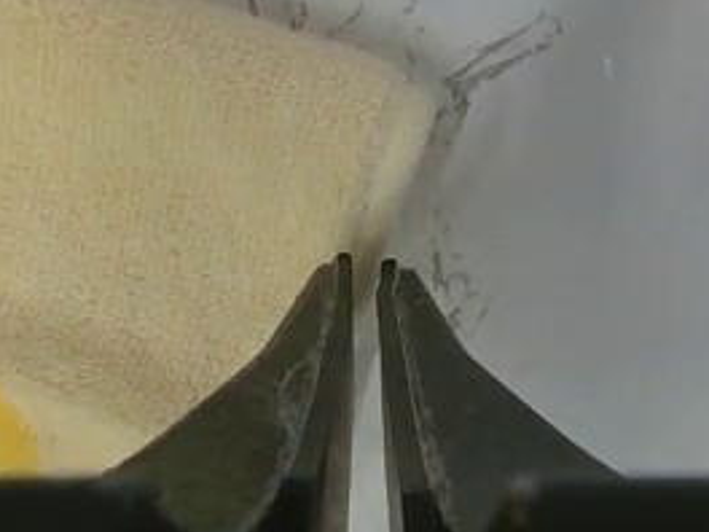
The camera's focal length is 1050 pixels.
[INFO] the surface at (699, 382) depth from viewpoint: 16 centimetres
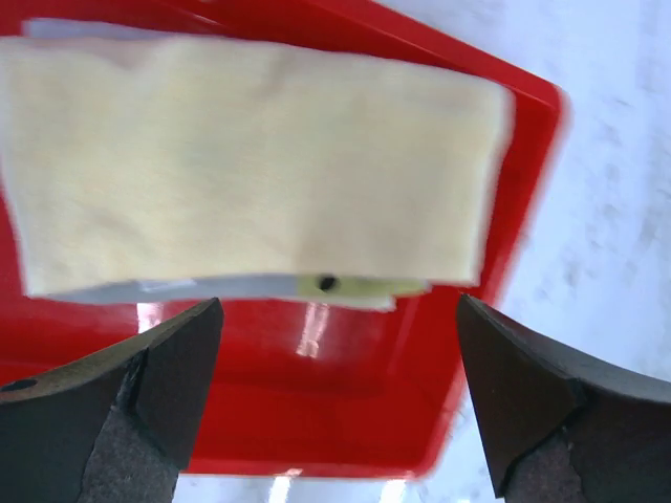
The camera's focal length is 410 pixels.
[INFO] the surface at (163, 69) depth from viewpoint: 19 centimetres
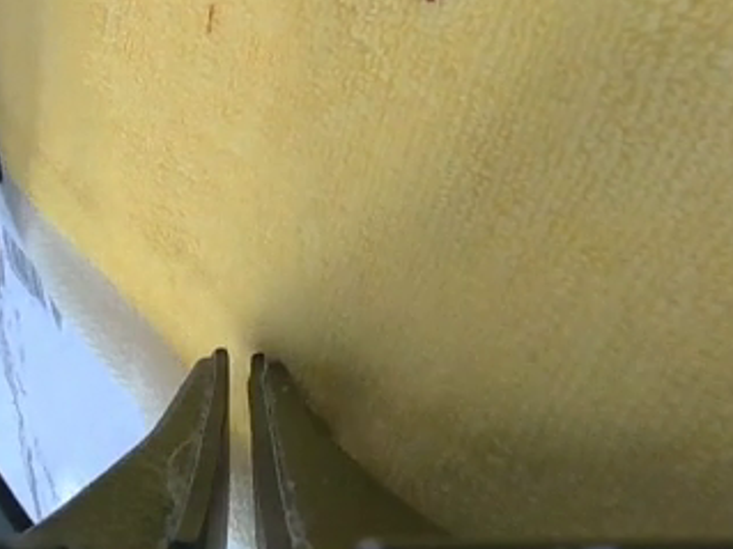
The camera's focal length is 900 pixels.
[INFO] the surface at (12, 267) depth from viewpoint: 24 centimetres
